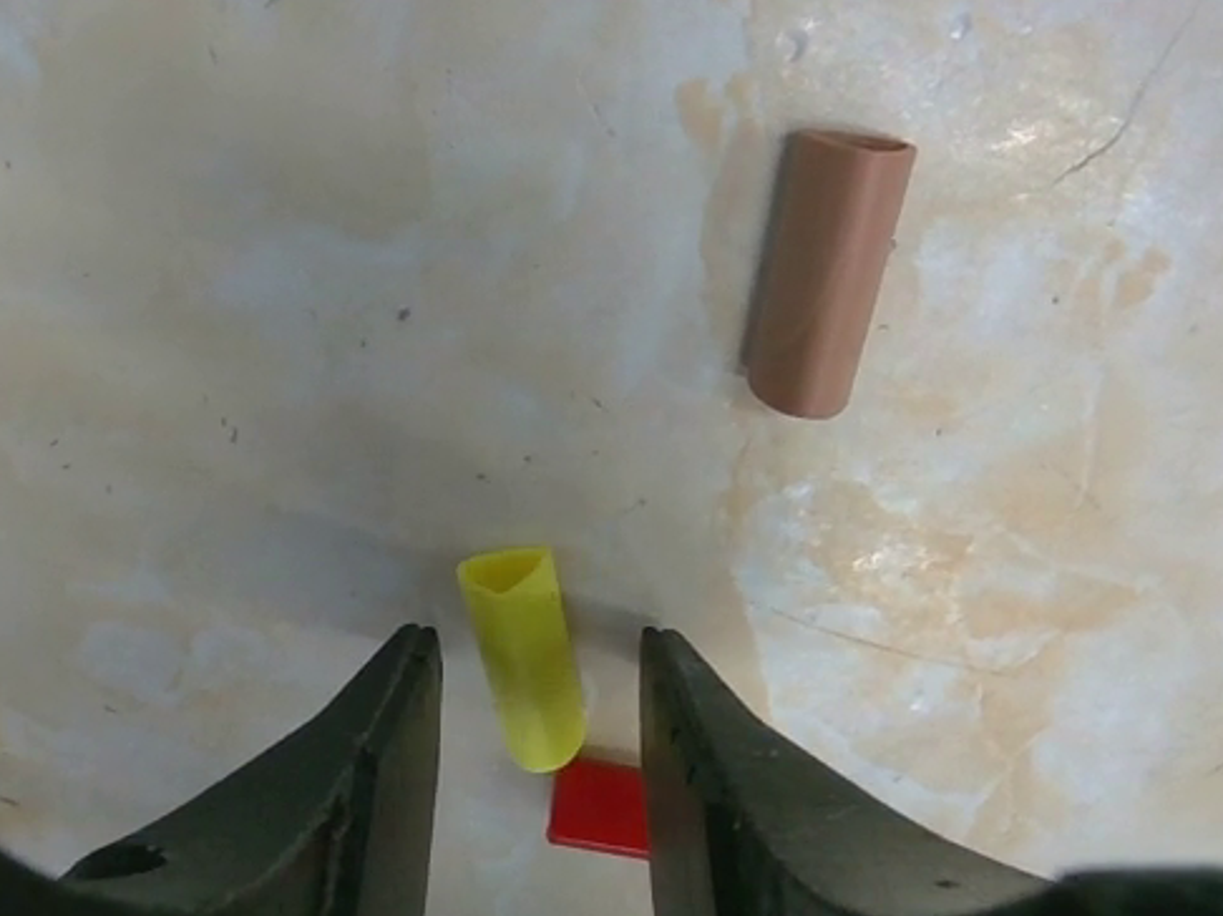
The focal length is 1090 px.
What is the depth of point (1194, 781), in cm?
15.7
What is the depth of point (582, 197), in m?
0.125
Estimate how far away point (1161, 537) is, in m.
0.139
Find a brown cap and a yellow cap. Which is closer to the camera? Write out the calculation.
Brown cap: at (844, 169), depth ≈ 11.3 cm
Yellow cap: at (509, 577), depth ≈ 14.4 cm
Depths: 11.3 < 14.4
Closer to the camera: brown cap
